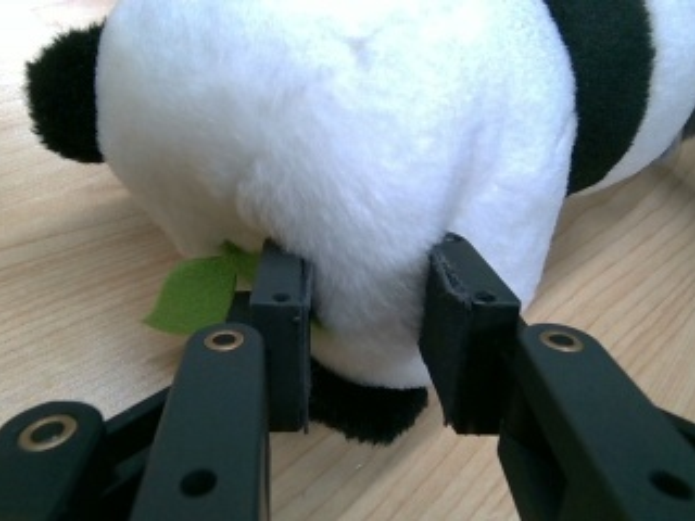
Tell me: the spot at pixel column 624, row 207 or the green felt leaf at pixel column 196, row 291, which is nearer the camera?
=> the green felt leaf at pixel column 196, row 291
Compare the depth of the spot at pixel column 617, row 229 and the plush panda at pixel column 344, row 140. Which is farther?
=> the spot at pixel column 617, row 229
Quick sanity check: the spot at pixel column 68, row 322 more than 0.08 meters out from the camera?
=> yes
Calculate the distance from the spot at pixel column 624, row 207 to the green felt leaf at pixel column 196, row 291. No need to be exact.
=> 25 centimeters
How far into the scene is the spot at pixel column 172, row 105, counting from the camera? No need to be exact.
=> 10 centimeters
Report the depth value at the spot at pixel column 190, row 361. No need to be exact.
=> 6 centimeters
